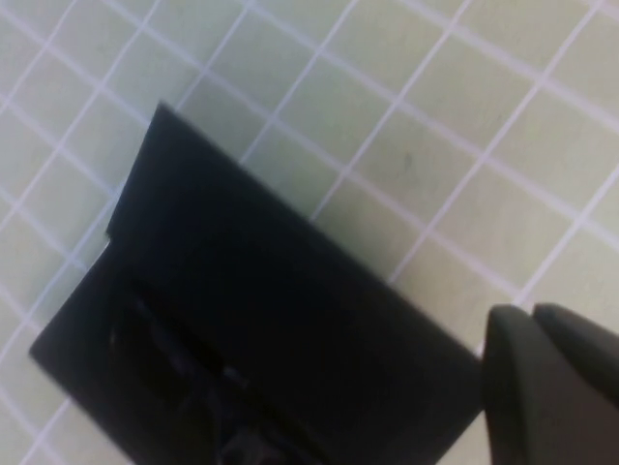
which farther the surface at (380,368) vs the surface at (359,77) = The surface at (359,77).
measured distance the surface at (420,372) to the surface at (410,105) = 13.5 cm.
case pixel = (291,320)
